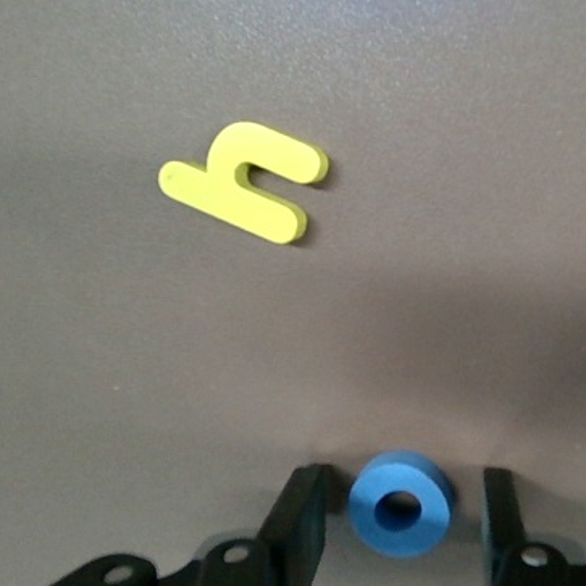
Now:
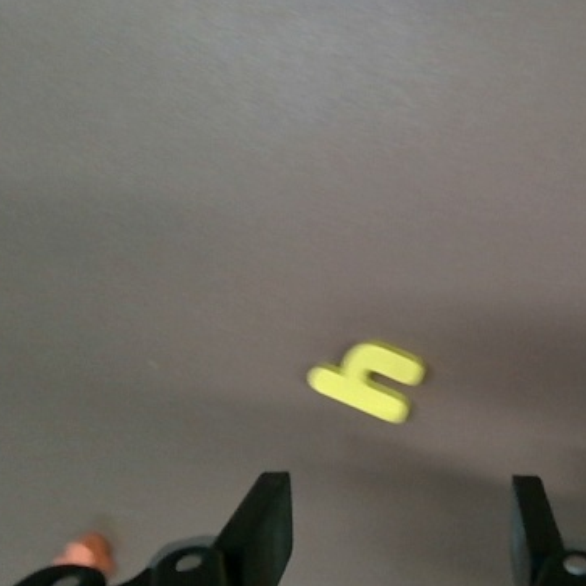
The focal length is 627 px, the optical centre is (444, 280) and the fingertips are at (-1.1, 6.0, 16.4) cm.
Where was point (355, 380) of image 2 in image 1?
[225, 180]
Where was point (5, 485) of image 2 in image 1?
out of view
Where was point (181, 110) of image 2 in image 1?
out of view
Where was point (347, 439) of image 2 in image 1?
[216, 267]
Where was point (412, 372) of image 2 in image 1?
[310, 166]
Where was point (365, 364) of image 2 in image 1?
[241, 153]
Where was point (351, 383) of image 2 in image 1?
[219, 184]
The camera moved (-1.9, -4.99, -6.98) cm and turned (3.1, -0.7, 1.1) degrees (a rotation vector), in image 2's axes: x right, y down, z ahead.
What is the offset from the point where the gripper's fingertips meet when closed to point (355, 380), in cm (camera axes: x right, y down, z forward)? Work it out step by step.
Same point in image 1: (225, 180)
Lens distortion: small
Corrected for the turn = (225, 180) rotated by (-3.1, 0.7, -1.1) degrees = (234, 219)
Disparity in y = 219 - 380 = -161 px
Pixels from centre = 219 - 280 = -61 px
Depth = (focal length * move down - pixels from centre * move ahead) / disparity = (627 * (-4.99) - (-61) * (-6.98)) / (-161) = (-3128.73 - 425.78) / (-161) = -3554.51 / (-161) = 22.1 cm
Right of the camera = (x - centre x) * depth / focal length = (355 - 444) * 22.1 / 627 = -3.1 cm
Down from the camera = (y - centre y) * depth / focal length = (380 - 280) * 22.1 / 627 = 3.5 cm
Offset = (right, down, depth) - fingertips = (-3.1, 3.5, 22.1) - (-1.1, 6.0, 16.4) = (-2.0, -2.5, 5.7) cm
If I closed now, would that point be between the fingertips? no
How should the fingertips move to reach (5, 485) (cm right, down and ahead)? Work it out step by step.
Same point in image 1: out of view, so can't triangulate
Depth by eye ≈ 23.5 cm
Right of the camera ≈ -16.7 cm
Down from the camera ≈ 7.8 cm
Offset = (right, down, depth) - fingertips = (-16.7, 7.8, 23.5) - (-1.1, 6.0, 16.4) = (-15.6, 1.8, 7.1) cm
If I closed now, would that point be between the fingertips? no
